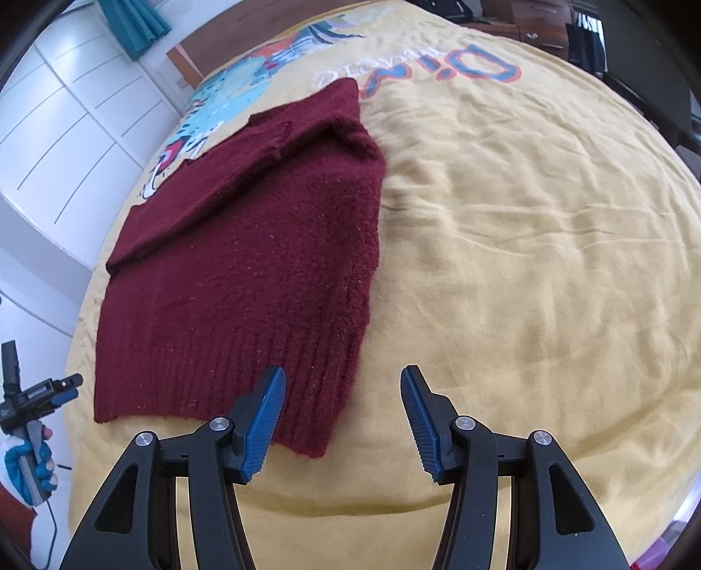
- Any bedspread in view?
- yes
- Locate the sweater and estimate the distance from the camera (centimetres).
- (254, 245), 22.0 cm
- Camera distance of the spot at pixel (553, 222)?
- 14.4 cm
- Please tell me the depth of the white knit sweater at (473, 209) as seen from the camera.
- I can't answer that: there isn't a white knit sweater in the photo.
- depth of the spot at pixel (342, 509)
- 12.2 cm
